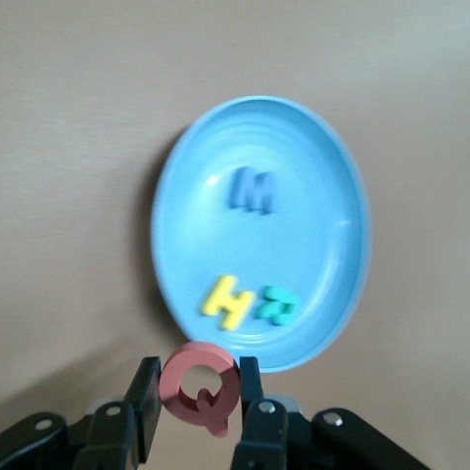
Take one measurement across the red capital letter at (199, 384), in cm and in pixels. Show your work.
True size ≈ 3.4 cm
Endpoints: (187, 422), (214, 343)
Apparent size = sqrt((214 - 187)^2 + (422 - 343)^2) = 83 px
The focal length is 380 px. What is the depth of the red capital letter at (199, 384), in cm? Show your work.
Depth = focal length * true size / apparent size = 380 * 3.4 / 83 = 15.6 cm
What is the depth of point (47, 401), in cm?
21.0
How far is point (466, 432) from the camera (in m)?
0.467
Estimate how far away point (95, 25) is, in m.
0.230
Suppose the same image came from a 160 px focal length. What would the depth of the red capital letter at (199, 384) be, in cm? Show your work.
Depth = focal length * true size / apparent size = 160 * 3.4 / 83 = 6.6 cm
